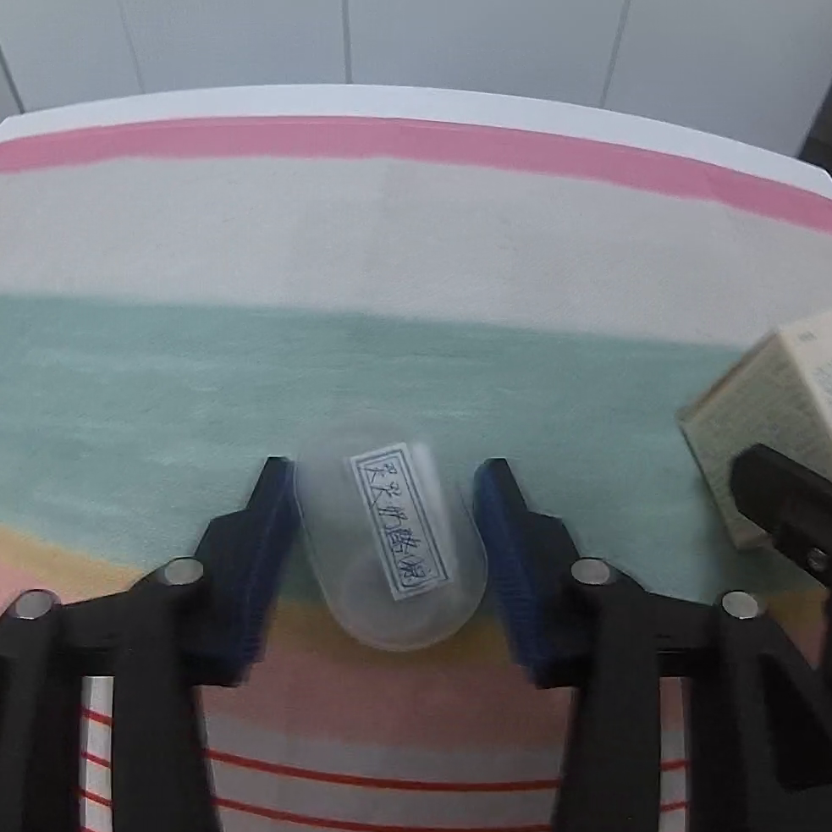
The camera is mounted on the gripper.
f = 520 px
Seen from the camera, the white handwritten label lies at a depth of 5 inches.
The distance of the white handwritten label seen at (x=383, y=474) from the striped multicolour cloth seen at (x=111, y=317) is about 4 inches.
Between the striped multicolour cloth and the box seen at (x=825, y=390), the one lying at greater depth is the striped multicolour cloth.
